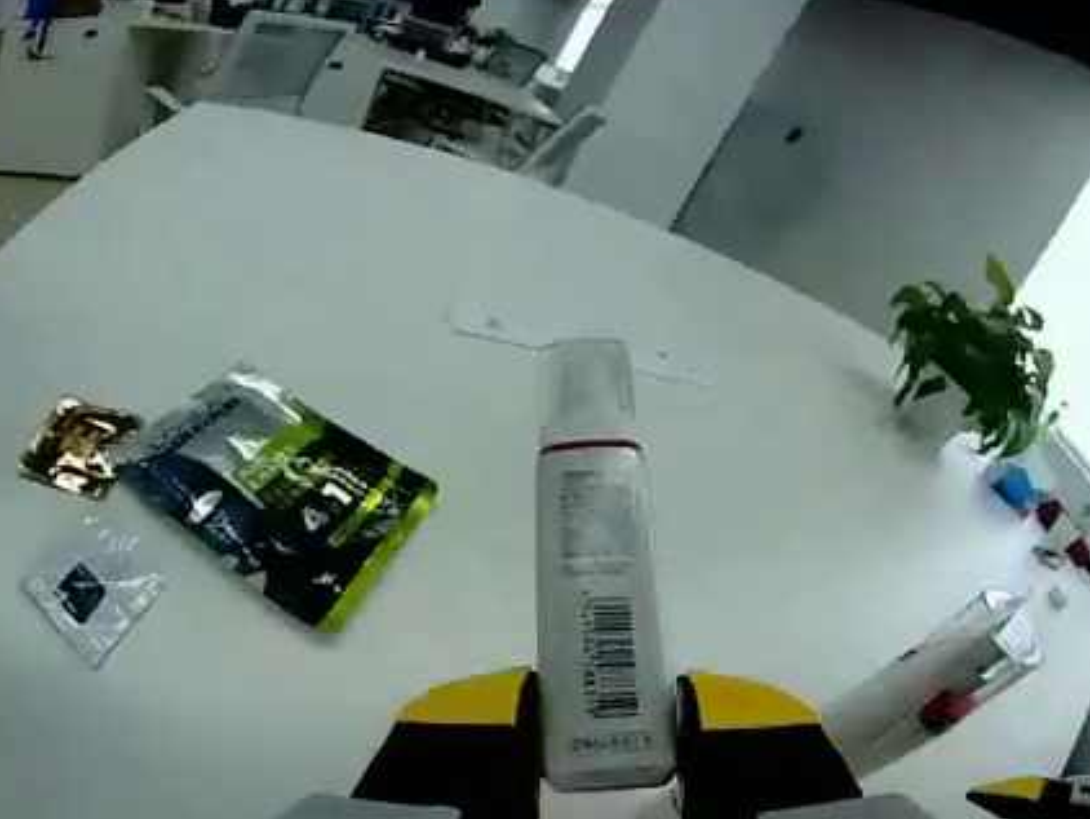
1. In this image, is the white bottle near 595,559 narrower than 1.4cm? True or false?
False.
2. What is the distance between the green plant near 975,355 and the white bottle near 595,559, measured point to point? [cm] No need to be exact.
92cm.
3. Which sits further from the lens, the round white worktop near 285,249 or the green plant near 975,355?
The green plant.
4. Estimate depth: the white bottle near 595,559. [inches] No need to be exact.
5in.
